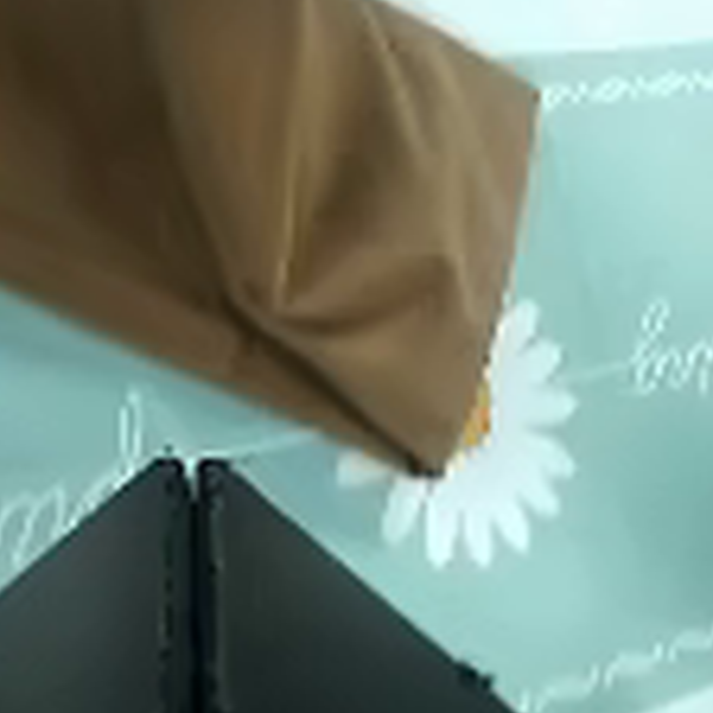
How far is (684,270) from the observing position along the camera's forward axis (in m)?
0.647

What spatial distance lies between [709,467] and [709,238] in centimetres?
9.8

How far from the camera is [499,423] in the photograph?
0.575 meters

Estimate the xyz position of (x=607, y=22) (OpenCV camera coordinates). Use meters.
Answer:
(0.106, -0.141, 0.650)

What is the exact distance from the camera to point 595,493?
595mm

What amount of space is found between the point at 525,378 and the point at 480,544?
6.8 cm

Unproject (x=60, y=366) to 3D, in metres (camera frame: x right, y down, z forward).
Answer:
(-0.093, 0.003, 0.478)

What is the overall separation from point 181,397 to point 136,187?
0.232ft

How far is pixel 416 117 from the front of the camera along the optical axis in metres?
0.562

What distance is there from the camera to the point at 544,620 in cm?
57.0

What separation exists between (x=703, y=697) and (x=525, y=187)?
207 mm

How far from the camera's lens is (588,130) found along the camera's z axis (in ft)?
2.071

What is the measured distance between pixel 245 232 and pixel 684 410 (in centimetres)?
22.6

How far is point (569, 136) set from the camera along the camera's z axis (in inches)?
24.59

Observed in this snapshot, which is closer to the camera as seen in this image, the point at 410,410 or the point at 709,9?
the point at 410,410

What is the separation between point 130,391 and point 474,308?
0.137 metres

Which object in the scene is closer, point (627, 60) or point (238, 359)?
point (238, 359)

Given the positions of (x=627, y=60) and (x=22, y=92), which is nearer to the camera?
(x=22, y=92)

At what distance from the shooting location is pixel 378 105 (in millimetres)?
545

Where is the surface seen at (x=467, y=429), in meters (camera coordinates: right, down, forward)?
(0.040, 0.027, 0.567)

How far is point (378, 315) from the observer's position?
532 mm
